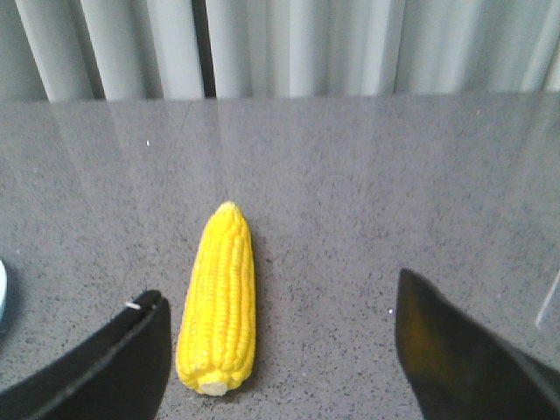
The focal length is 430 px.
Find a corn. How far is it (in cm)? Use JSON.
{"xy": [219, 332], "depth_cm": 27.5}
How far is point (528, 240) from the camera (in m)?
0.40
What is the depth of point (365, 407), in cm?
28.1
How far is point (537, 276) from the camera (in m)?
0.37
